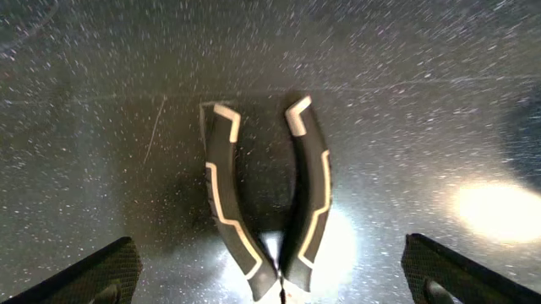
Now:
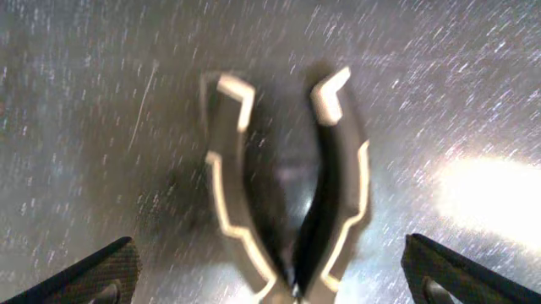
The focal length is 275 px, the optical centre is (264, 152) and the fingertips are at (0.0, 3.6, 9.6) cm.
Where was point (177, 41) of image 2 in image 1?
[181, 80]
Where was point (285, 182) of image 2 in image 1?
[267, 183]
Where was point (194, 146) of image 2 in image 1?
[196, 158]
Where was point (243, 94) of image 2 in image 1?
[232, 117]
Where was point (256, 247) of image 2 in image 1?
[245, 234]
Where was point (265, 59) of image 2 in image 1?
[248, 91]
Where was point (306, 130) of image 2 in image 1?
[282, 143]
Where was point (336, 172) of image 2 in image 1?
[306, 174]
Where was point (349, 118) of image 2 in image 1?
[313, 133]
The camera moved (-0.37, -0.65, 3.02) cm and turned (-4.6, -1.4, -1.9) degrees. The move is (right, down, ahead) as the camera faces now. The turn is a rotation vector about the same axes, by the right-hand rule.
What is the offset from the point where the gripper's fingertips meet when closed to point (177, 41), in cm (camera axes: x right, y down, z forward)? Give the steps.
Match in image 1: (181, 80)
Lens distortion: small
With the camera's turn undone = (181, 80) rotated by (4.6, 1.4, 1.9) degrees = (189, 54)
Shift in y = 54 - 41 = 13 px
Pixels from centre = 54 - 152 = -98 px
Depth = (focal length × move down - pixels from centre × move ahead) / shift = (275 × (-0.65) - (-98) × 3.02) / 13 = (-178.75 - (-295.96)) / 13 = 117.21 / 13 = 9.0 cm
Right of the camera = (x - centre x) × depth / focal length = (177 - 264) × 9.0 / 275 = -2.8 cm
Down from the camera = (y - centre y) × depth / focal length = (41 - 152) × 9.0 / 275 = -3.6 cm
Offset = (right, down, depth) - fingertips = (-2.8, -3.6, 9.0) - (0.0, 3.6, 9.6) = (-2.8, -7.2, -0.6) cm
Between the fingers? no
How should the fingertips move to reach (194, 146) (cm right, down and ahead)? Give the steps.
Match in image 1: (196, 158)
Lens distortion: small
With the camera's turn undone = (196, 158) rotated by (4.6, 1.4, 1.9) degrees = (203, 134)
Shift in y = 134 - 146 = -12 px
Pixels from centre = 134 - 152 = -18 px
Depth = (focal length × move down - pixels from centre × move ahead) / shift = (275 × (-0.65) - (-18) × 3.02) / (-12) = (-178.75 - (-54.36)) / (-12) = -124.39 / (-12) = 10.4 cm
Right of the camera = (x - centre x) × depth / focal length = (194 - 264) × 10.4 / 275 = -2.6 cm
Down from the camera = (y - centre y) × depth / focal length = (146 - 152) × 10.4 / 275 = -0.2 cm
Offset = (right, down, depth) - fingertips = (-2.6, -0.2, 10.4) - (0.0, 3.6, 9.6) = (-2.6, -3.8, 0.8) cm
Between the fingers? no
